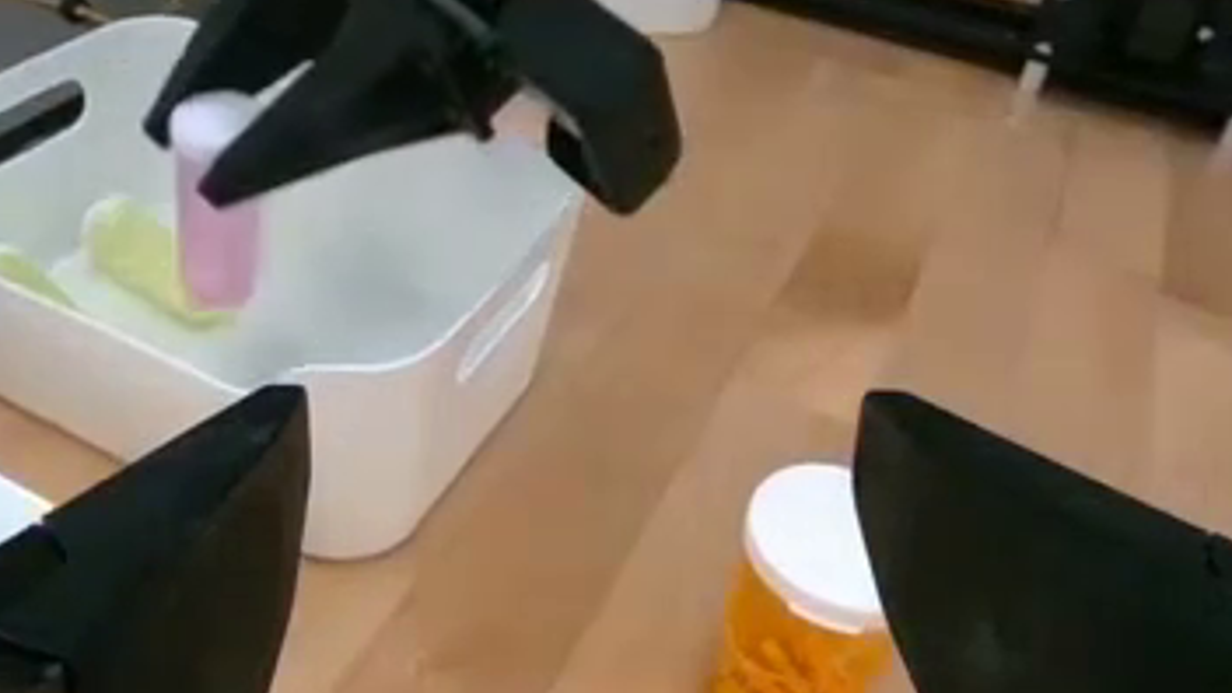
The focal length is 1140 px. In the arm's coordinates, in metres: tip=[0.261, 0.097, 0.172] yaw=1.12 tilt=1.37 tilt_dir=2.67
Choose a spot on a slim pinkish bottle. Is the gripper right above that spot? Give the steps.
Slim pinkish bottle: pixel (218, 232)
Going straight down, the gripper lands: below the picture
Error right in the picture ~ -0.075 m
Error up in the picture ~ 0.194 m
Picture right, in the arm's axes = (cos(yaw), sin(yaw)) = (cos(1.12), sin(1.12)) = (0.436, 0.900)
Picture up, in the arm's axes = (-sin(yaw), cos(yaw)) = (-0.900, 0.436)
Move = error right * picture right + error up * picture up = -0.075 * (0.436, 0.900) + 0.194 * (-0.900, 0.436) = (-0.207, 0.017) m
New position = tip + move = (0.261, 0.097) + (-0.207, 0.017) = (0.054, 0.114) m
Length of the move = sqrt((-0.207)**2 + 0.017**2) = 0.208 m
Lined up (within 0.02 m)? 0.208 >= 0.02, so no
